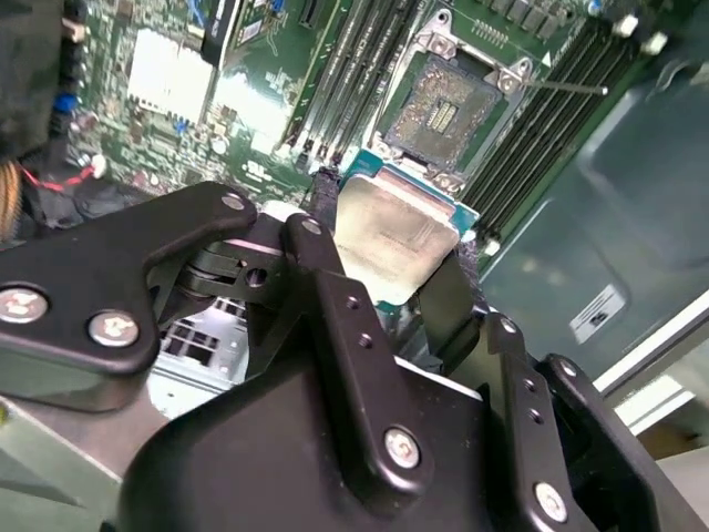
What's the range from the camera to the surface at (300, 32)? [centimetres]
Along the camera's viewing axis, the surface at (300, 32) is 25.1 cm out.

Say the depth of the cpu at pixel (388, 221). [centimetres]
From the viewpoint of this photo, the cpu at pixel (388, 221) is 14.1 cm away.

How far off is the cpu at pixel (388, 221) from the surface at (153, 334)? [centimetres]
The surface at (153, 334) and the cpu at pixel (388, 221) are 9.0 cm apart.

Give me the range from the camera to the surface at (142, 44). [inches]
The surface at (142, 44) lies at roughly 9.9 in from the camera.

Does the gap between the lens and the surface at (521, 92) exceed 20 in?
no

